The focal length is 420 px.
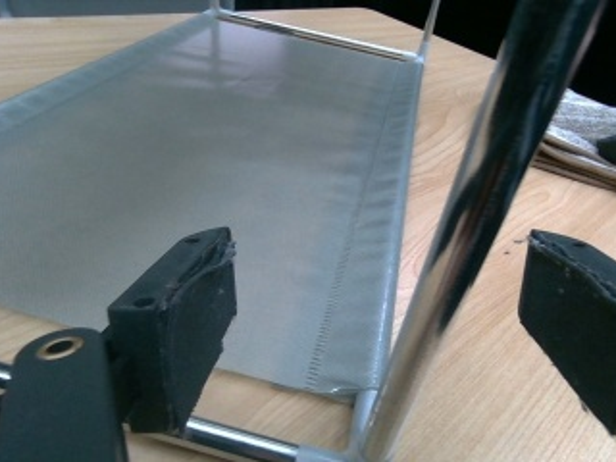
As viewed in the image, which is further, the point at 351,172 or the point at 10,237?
the point at 351,172

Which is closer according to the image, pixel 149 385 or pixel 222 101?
pixel 149 385

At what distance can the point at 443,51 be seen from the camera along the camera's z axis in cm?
55.2

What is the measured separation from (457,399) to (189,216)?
15.8 centimetres

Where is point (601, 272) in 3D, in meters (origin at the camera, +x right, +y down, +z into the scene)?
(0.053, 0.007, 0.071)

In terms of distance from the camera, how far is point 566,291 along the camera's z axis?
0.250ft

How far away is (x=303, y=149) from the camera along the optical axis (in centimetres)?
29.9

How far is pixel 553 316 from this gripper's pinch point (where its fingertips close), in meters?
0.04

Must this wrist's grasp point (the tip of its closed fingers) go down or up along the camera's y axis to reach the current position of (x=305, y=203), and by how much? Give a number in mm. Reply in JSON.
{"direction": "up", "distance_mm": 23}

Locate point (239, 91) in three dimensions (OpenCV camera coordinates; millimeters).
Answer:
(-58, -120, 362)

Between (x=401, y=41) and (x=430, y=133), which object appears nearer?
(x=430, y=133)

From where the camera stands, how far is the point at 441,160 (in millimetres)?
313

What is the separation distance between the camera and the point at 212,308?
0.09 metres

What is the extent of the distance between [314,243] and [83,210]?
119mm

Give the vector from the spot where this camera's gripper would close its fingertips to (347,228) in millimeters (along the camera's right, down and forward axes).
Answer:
(4, -8, 125)

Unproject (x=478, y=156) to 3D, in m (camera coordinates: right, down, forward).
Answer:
(0.026, -0.011, 0.063)

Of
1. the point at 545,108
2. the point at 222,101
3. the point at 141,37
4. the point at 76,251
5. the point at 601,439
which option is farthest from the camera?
the point at 141,37

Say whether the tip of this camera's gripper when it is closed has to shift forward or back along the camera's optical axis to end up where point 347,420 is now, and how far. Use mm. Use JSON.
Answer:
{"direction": "forward", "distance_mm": 40}

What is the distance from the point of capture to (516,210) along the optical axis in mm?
272

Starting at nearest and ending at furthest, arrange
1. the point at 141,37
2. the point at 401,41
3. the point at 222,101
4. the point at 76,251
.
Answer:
the point at 76,251, the point at 222,101, the point at 141,37, the point at 401,41

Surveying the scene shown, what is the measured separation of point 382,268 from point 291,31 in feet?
1.33

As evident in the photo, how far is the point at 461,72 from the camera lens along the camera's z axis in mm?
493

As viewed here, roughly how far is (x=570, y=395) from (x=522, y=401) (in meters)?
0.02

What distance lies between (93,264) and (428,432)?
0.16 metres

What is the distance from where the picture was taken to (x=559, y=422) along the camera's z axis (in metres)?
0.16

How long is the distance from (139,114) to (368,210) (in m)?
0.18

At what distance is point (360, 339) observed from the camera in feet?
0.59
